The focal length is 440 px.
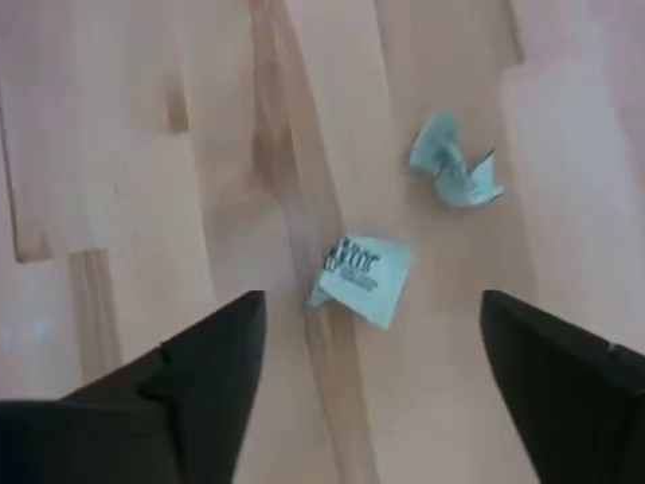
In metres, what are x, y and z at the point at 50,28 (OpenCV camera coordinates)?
(-0.125, -0.098, 0.205)

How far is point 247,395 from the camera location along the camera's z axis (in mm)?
91

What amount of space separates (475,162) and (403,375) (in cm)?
9.7

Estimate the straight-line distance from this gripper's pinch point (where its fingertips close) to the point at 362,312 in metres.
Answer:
0.07

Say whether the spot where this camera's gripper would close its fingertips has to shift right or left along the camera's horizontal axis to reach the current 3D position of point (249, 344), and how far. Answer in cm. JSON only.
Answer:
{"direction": "left", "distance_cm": 3.0}

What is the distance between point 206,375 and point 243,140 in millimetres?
143

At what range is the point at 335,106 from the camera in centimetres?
19.1

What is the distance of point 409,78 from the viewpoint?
0.617ft

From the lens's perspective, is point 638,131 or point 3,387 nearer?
point 638,131

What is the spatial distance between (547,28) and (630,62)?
3.8cm

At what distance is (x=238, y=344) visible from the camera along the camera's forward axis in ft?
0.27

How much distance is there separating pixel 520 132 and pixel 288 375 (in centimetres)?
14.6

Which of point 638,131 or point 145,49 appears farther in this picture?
point 145,49

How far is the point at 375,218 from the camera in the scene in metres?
0.19

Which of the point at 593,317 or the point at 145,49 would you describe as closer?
the point at 593,317

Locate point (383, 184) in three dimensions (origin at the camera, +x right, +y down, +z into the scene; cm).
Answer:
(2.7, -2.5, 18.9)

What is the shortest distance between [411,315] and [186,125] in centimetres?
12.9

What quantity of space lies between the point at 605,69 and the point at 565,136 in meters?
0.03

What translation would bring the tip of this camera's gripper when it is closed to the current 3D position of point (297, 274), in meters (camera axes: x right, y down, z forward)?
(-0.026, -0.004, 0.085)

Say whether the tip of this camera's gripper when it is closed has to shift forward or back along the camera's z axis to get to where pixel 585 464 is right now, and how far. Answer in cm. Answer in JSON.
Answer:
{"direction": "back", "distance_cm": 4.0}

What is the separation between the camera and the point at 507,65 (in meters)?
0.18

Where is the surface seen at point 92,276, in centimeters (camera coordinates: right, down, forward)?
(-10.5, 1.6, 20.4)

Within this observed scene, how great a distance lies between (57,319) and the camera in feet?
0.68

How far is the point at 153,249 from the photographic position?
0.20 meters

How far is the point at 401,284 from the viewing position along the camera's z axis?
182 millimetres
